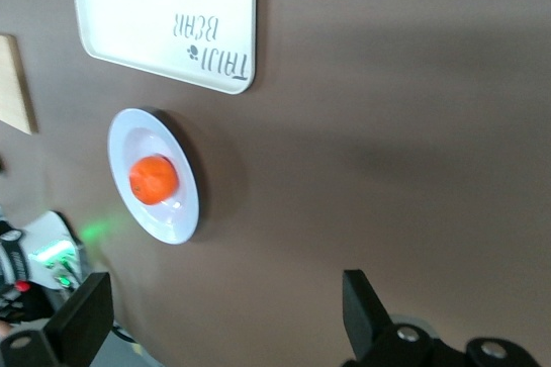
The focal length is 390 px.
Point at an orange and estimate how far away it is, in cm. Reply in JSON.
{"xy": [154, 177], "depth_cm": 56.6}
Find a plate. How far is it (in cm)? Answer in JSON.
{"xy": [138, 134], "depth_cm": 60.5}
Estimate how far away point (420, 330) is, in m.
0.104
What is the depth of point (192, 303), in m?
0.691
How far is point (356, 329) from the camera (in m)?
0.130
